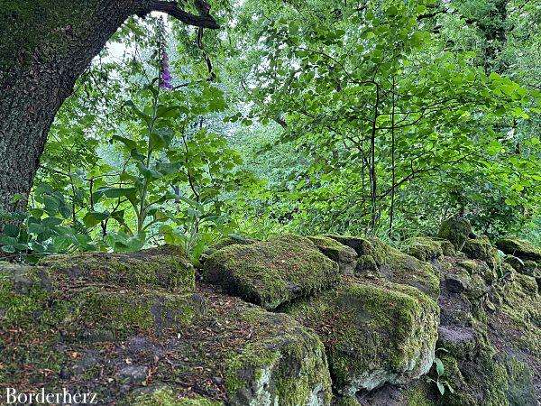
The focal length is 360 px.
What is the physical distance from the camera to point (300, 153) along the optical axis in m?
4.39

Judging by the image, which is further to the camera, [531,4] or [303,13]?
[531,4]

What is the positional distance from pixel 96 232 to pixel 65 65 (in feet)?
4.30

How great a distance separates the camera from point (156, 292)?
134 centimetres

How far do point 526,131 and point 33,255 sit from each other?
5992 millimetres

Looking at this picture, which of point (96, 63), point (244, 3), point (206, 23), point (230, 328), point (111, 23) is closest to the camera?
point (230, 328)

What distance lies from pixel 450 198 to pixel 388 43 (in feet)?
7.82

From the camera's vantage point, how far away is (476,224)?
506cm

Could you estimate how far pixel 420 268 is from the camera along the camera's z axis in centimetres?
282

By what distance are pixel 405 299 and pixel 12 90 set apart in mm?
2526

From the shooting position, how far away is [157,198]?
2406mm

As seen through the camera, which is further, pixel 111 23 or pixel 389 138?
pixel 389 138

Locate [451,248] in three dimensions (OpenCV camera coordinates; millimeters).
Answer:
(1879, 473, 3730)

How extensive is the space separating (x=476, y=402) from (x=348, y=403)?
3.52ft

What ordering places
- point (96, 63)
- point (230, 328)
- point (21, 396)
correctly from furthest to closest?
point (96, 63)
point (230, 328)
point (21, 396)

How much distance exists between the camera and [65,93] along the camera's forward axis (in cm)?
233

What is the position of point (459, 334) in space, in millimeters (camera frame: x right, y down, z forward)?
(1280, 889, 2432)

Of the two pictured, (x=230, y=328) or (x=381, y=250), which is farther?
(x=381, y=250)

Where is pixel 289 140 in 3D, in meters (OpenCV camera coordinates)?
(0.20, -0.65, 3.71)

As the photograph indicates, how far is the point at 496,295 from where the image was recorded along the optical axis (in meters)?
3.27

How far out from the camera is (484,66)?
22.1 feet

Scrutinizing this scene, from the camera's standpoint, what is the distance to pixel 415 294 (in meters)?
2.15

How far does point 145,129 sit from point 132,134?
2.57m
